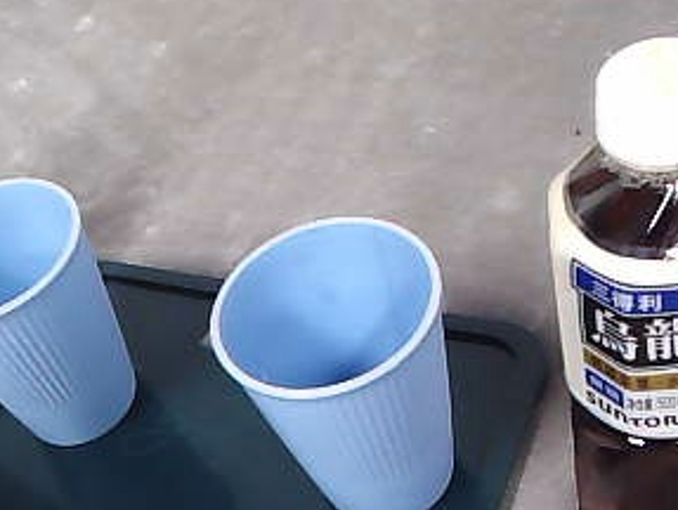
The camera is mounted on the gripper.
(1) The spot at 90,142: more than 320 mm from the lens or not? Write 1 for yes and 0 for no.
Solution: 1
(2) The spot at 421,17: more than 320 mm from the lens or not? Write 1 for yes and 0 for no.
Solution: 1
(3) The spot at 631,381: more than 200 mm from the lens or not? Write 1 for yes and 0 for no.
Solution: 1
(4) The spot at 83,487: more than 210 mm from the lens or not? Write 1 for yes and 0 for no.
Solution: 1
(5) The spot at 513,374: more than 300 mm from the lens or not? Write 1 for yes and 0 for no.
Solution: 1
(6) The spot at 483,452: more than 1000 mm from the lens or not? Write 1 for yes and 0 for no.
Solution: 0
